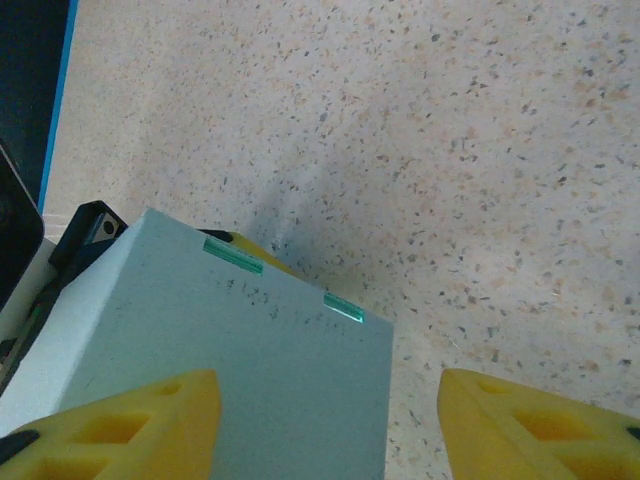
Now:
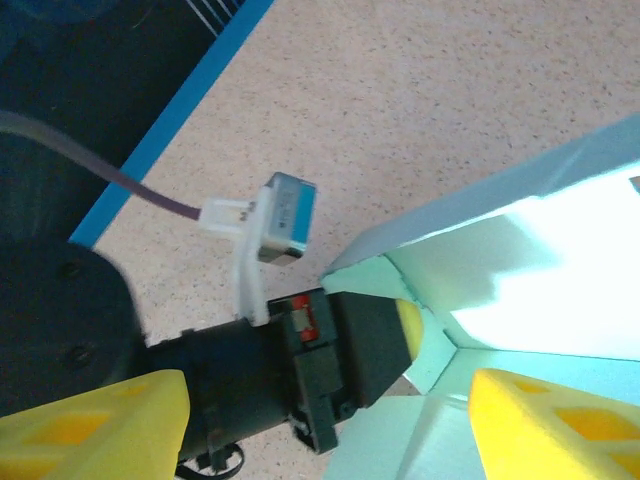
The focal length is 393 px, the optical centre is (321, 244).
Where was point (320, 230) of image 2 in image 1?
[165, 90]
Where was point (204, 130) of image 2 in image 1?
[87, 21]
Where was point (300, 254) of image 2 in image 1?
moved
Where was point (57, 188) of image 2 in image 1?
[2, 131]
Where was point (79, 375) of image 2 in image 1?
moved
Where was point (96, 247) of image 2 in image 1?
[49, 179]
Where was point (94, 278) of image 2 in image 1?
moved
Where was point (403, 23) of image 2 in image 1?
out of view
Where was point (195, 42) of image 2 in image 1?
out of view
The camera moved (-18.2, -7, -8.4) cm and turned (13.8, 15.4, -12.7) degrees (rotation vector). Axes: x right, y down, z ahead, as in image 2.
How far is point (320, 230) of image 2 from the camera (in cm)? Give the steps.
Match in image 1: (165, 90)
Lens distortion: small
With the camera's turn undone = (165, 90) rotated by (-13.8, -15.4, 12.7) degrees = (76, 134)
Disparity in x = 76 - 320 = -244 px
Pixels from centre = 76 - 321 = -245 px
Depth = (focal length * move right - pixels from centre * move ahead) / disparity = (393 * (-18.2) - (-245) * (-8.4)) / (-244) = (-7152.6 - 2058) / (-244) = -9210.6 / (-244) = 37.7 cm
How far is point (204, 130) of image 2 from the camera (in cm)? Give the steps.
Match in image 1: (87, 21)
Lens distortion: small
With the camera's turn undone = (87, 21) rotated by (-13.8, -15.4, 12.7) degrees = (12, 44)
Disparity in x = 12 - 204 = -192 px
Pixels from centre = 12 - 321 = -309 px
Depth = (focal length * move right - pixels from centre * move ahead) / disparity = (393 * (-18.2) - (-309) * (-8.4)) / (-192) = (-7152.6 - 2595.6) / (-192) = -9748.2 / (-192) = 50.8 cm
